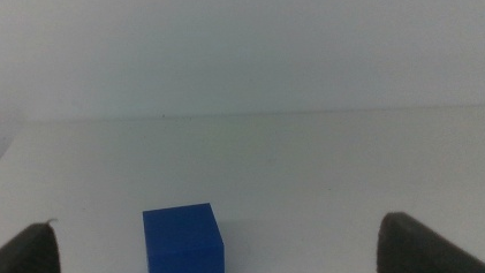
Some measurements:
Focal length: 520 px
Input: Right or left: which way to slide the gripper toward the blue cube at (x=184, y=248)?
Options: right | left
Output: left
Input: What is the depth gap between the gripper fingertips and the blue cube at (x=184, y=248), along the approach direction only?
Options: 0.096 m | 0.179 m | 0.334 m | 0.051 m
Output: 0.179 m
